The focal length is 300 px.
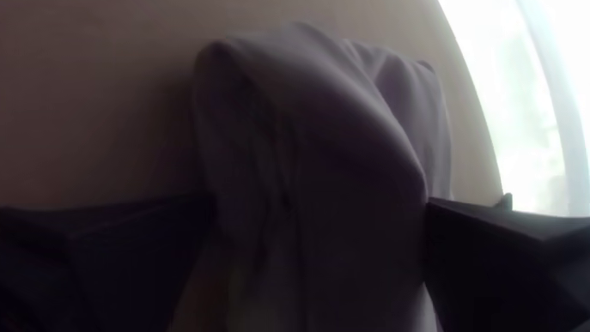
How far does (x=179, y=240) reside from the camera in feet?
0.262

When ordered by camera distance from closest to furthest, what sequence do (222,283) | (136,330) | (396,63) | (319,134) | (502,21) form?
(136,330) < (319,134) < (222,283) < (396,63) < (502,21)

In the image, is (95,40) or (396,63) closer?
(95,40)

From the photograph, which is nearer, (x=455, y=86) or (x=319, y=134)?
(x=319, y=134)

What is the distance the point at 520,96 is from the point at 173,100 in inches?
22.70

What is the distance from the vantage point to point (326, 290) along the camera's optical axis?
0.311ft

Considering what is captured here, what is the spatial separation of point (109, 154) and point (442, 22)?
43.5cm

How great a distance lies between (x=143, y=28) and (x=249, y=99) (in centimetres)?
7.3

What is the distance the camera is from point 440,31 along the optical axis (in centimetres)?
33.9

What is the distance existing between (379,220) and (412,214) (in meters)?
0.011

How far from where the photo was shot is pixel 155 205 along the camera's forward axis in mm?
70

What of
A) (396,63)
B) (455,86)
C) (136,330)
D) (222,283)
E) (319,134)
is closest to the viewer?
(136,330)

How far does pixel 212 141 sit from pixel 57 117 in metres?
0.069

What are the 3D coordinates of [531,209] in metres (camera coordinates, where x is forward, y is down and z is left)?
(0.472, 0.113, -0.492)

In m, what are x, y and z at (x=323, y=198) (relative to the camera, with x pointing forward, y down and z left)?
(0.092, 0.010, -0.009)

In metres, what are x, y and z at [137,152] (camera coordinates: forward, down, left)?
(0.111, -0.004, 0.065)

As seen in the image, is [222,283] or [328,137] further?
[222,283]

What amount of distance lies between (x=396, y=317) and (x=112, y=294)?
86mm

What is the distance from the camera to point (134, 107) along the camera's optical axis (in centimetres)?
11.1

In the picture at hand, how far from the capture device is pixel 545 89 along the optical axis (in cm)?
38.5

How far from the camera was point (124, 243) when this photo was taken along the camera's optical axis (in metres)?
0.054

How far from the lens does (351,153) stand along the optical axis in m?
0.087

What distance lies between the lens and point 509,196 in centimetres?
42.0
